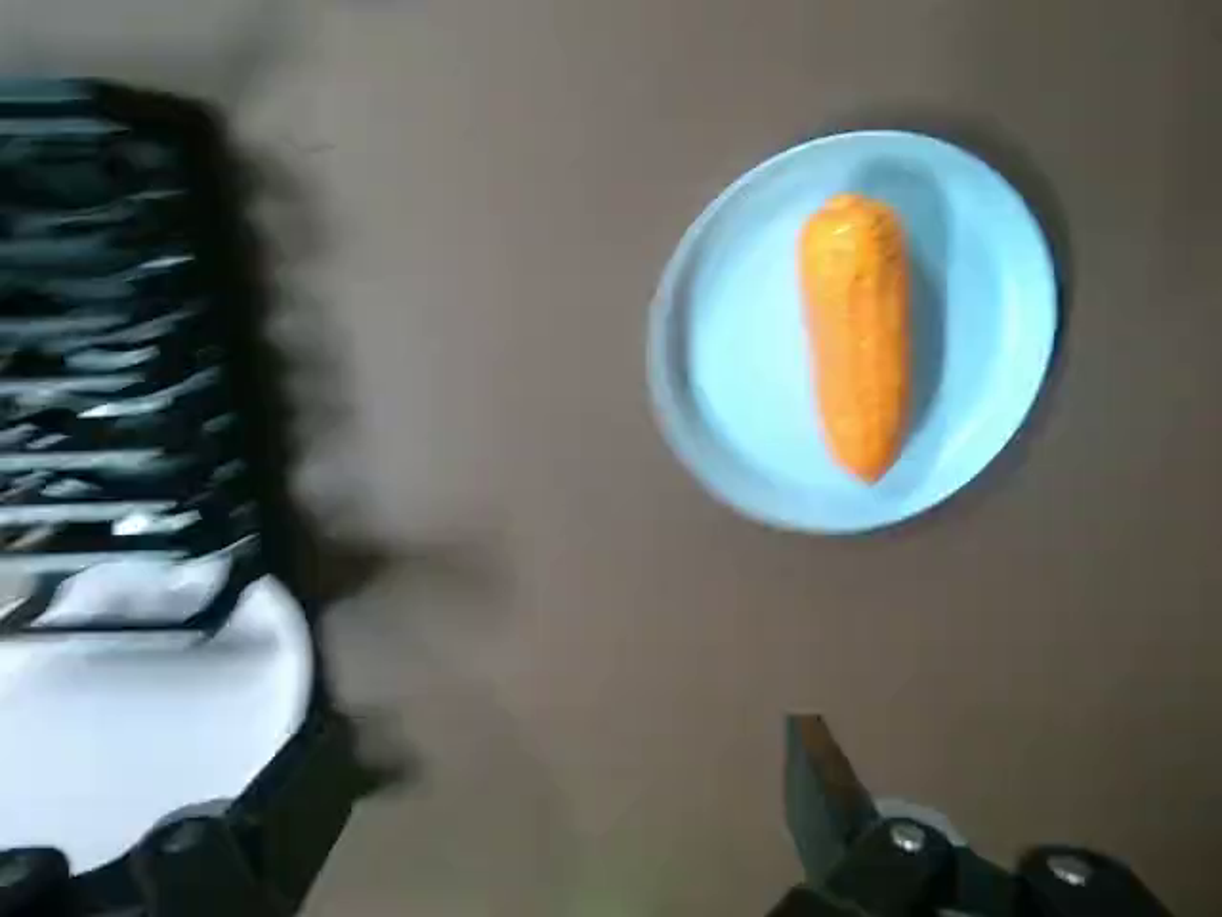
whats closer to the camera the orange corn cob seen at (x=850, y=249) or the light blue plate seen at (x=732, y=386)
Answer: The orange corn cob
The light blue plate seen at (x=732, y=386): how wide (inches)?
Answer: About 7.5 inches
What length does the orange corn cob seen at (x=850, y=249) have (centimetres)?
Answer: About 13.0 centimetres
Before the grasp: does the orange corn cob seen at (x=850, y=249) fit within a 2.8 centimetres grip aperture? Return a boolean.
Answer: False
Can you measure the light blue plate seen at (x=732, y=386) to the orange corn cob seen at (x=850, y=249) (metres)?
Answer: About 0.089 metres
